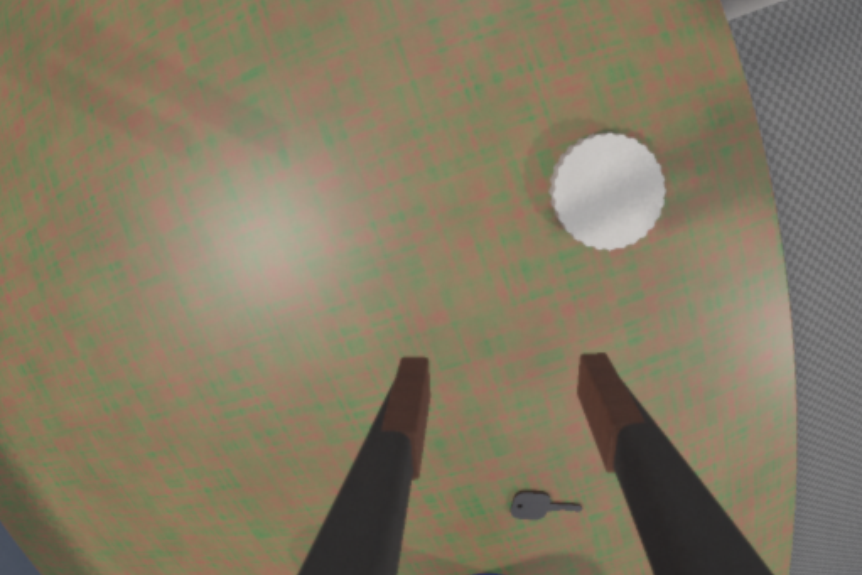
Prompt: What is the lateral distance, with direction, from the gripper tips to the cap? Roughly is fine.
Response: right by 59 mm

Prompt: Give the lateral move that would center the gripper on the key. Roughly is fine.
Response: right by 36 mm

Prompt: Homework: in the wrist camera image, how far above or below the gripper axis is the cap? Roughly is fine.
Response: up by 44 mm

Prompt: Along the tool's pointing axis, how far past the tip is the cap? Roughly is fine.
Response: 109 mm

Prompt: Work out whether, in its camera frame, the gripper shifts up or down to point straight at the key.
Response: down

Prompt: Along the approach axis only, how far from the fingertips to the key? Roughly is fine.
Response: 119 mm

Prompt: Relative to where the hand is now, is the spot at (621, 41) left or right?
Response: right

